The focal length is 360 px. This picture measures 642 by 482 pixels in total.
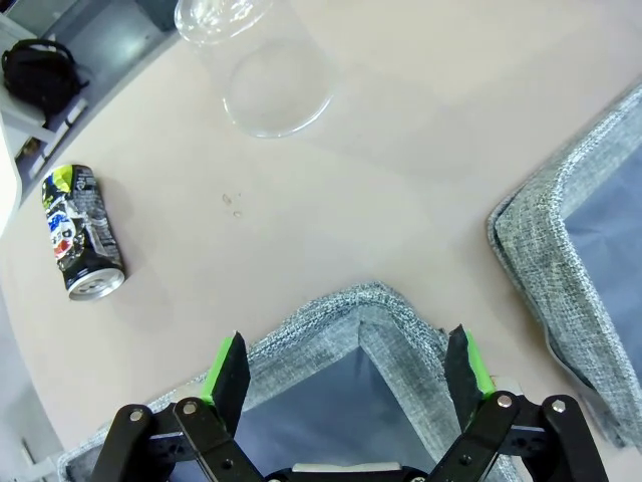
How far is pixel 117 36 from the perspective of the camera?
54.98 inches

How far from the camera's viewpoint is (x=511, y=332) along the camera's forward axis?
0.703 ft

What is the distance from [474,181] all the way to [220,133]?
0.191 meters

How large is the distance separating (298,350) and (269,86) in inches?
7.69

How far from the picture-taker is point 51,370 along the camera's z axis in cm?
28.9

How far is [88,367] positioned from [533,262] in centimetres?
35.9

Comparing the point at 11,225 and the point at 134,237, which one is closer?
the point at 134,237

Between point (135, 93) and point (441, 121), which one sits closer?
point (441, 121)

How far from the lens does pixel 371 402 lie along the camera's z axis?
22.3cm

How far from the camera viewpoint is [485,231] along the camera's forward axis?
8.80 inches

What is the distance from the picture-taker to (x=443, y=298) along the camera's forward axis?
22.5cm

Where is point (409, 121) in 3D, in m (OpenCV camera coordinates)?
(0.060, -0.088, 0.239)

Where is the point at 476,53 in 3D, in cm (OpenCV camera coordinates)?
(11.6, -14.7, 23.3)

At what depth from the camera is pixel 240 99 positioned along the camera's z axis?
0.265m

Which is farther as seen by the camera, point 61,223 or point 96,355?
point 96,355

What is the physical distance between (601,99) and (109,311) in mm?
444

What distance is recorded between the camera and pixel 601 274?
0.645 feet
